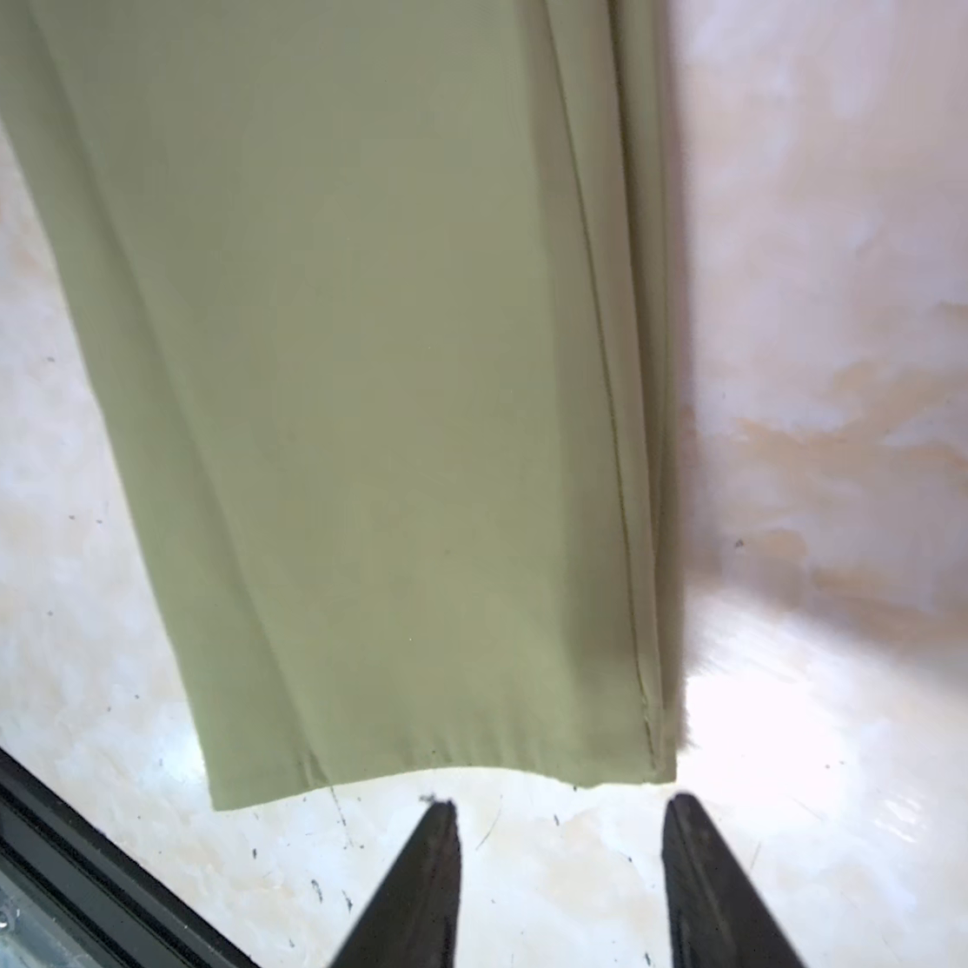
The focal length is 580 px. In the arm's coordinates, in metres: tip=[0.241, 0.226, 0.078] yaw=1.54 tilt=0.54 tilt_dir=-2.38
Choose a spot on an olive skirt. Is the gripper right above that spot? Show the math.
Olive skirt: pixel (380, 360)
Where the gripper would land: (648, 678)
Gap right in the image ≈ -0.070 m
Gap up in the image ≈ 0.078 m
Image right, in the arm's axes = (cos(yaw), sin(yaw)) = (cos(1.54), sin(1.54)) = (0.031, 1.000)
Image up, in the arm's axes = (-sin(yaw), cos(yaw)) = (-1.000, 0.031)
Move = gap right × image right + gap up × image up = -0.070 × (0.031, 1.000) + 0.078 × (-1.000, 0.031) = (-0.080, -0.068) m
Target = tip + move = (0.241, 0.226) + (-0.080, -0.068) = (0.161, 0.158) m
Length of the move = √((-0.080)² + (-0.068)²) = 0.105 m
Lined up (within 0.02 m)? 0.105 ≥ 0.02, so no
